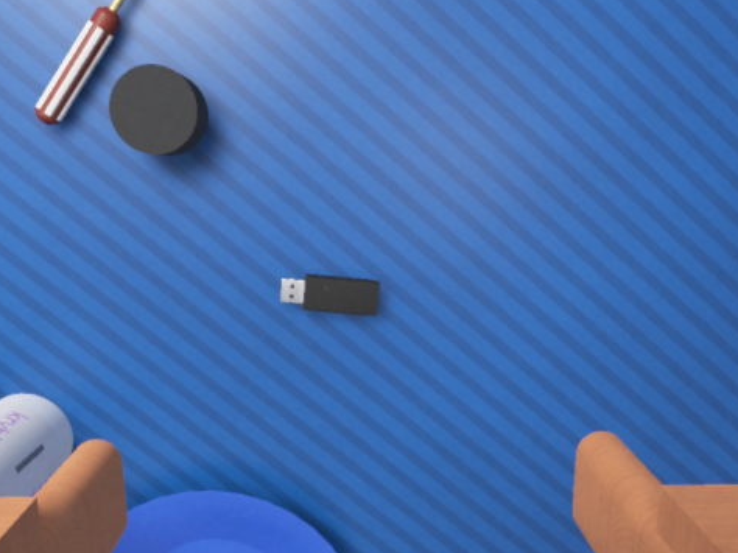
At what distance from the camera does the cap @ (158,111) appear? Tell me briefly. Answer: Around 292 mm.
For this image, determine the depth of the USB stick @ (332,293). Tell me briefly. Answer: The depth is 323 mm.
the spot at (238,75) further than 200 mm from cam
Yes or no? Answer: yes
Kindly provide the distance between the USB stick @ (332,293) and the cap @ (158,111). Tell me briefly. Answer: Just about 119 mm.
The screwdriver @ (81,59): more than 200 mm from the lens or not? Yes or no? Answer: yes
Please give distance of the spot at (730,309) from the screwdriver @ (81,59). Tell me briefly. Answer: About 349 mm, straight-line.
The spot at (607,363) and the spot at (238,75): distance? Tell me briefly. Answer: It's about 242 mm.
